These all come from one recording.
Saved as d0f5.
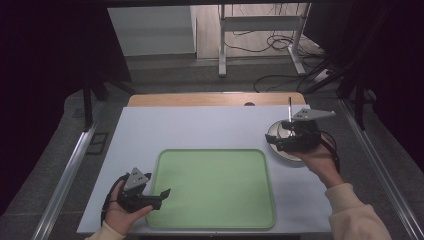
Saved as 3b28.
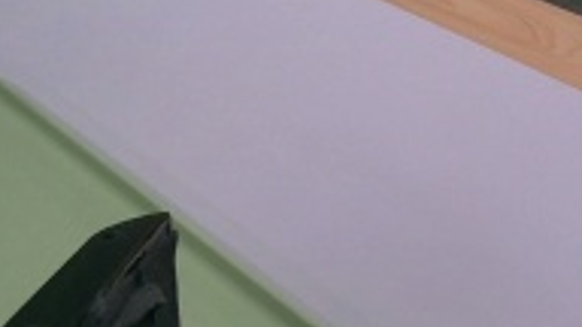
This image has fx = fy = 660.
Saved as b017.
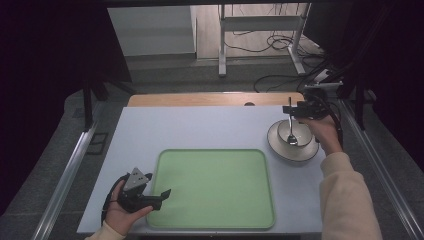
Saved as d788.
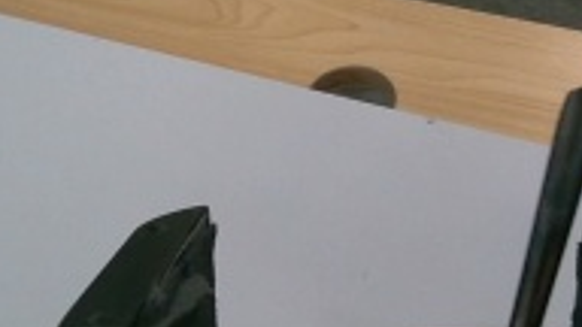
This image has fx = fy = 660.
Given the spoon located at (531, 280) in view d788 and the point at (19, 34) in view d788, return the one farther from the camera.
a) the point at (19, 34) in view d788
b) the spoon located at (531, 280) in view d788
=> a)
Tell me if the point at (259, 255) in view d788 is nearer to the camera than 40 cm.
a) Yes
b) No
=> a)
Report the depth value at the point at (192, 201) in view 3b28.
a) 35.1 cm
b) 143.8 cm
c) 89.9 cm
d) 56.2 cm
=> a)
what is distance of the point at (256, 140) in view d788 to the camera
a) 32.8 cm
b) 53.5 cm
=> a)
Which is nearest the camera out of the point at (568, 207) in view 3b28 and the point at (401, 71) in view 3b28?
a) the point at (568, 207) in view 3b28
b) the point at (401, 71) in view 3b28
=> a)
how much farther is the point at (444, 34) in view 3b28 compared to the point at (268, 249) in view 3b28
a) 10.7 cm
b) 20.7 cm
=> a)
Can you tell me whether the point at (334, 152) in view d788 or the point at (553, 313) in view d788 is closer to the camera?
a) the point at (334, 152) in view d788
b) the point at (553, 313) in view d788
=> b)
